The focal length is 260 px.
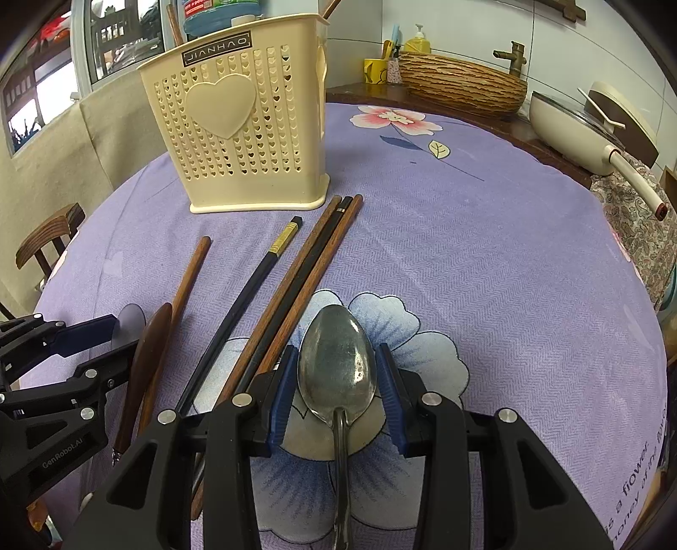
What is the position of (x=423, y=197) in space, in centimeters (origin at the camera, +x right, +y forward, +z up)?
(7.7, 21.5, 7.9)

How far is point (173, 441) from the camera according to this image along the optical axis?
0.054m

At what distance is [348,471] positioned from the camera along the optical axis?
9.2cm

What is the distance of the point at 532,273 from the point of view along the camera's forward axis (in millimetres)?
154

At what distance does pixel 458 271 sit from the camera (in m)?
0.160

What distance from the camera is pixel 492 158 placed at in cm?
28.4

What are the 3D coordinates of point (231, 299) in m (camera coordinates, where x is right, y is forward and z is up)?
(-0.066, 0.152, -0.009)

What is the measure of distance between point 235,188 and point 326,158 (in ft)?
0.389

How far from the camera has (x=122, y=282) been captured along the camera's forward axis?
164mm

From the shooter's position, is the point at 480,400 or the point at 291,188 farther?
the point at 291,188

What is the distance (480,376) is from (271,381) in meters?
0.103

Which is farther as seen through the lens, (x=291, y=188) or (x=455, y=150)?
(x=455, y=150)

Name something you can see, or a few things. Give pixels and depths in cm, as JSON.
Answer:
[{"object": "tarnished metal spoon", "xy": [337, 364], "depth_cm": 11.1}]

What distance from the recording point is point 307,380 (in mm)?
110

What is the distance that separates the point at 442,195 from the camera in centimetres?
21.8

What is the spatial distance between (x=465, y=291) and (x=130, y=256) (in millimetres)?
277

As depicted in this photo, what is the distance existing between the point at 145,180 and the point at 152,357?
317 mm

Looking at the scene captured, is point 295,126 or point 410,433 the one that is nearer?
point 410,433
